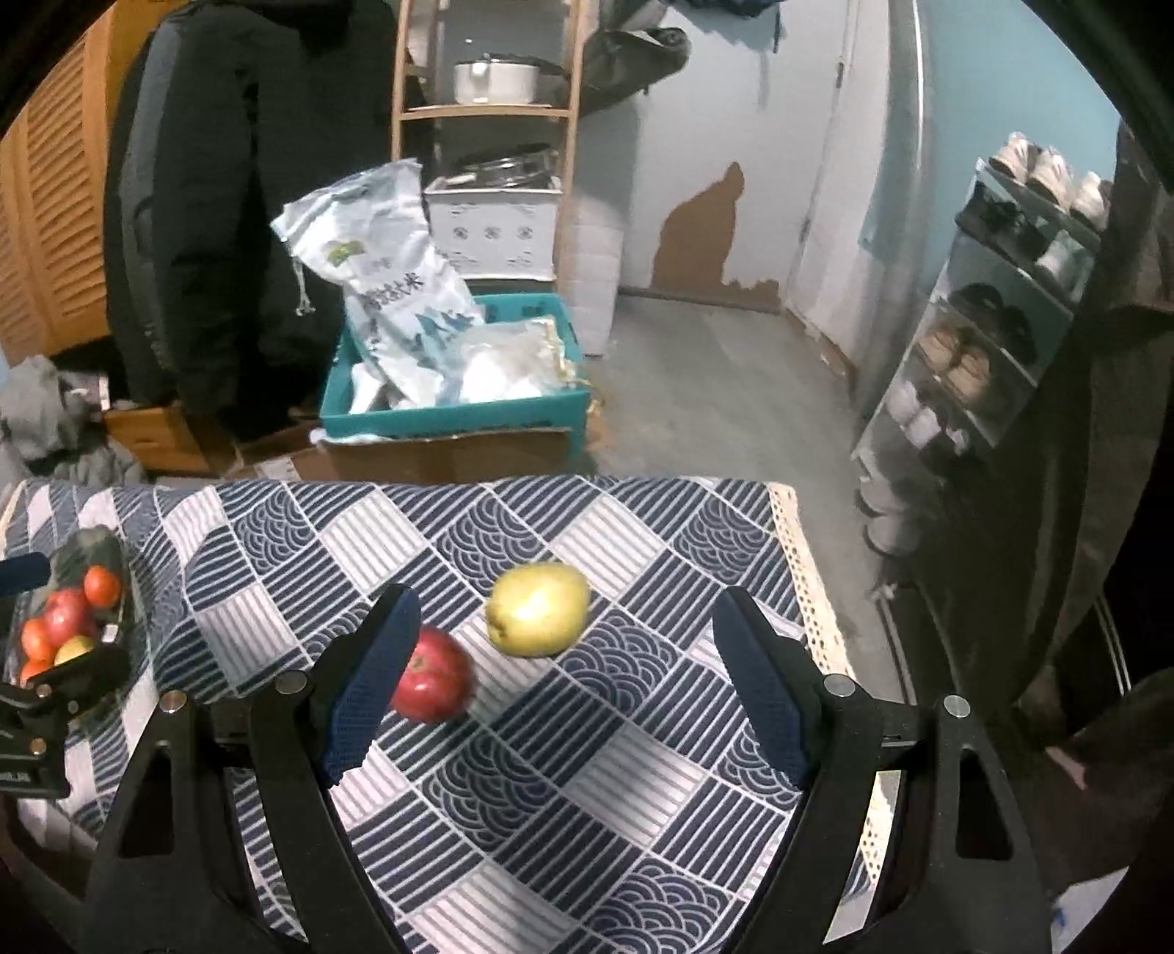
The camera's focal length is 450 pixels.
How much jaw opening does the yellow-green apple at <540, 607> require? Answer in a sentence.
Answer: Edge to edge, the yellow-green apple at <540, 607> spans 75mm.
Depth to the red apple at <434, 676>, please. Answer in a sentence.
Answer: The red apple at <434, 676> sits 263mm from the camera.
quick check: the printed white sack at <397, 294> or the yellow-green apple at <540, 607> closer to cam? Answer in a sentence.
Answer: For the printed white sack at <397, 294> versus the yellow-green apple at <540, 607>, closer to the camera is the yellow-green apple.
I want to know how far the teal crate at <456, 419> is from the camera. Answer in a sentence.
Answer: The distance between the lens and the teal crate at <456, 419> is 545mm.
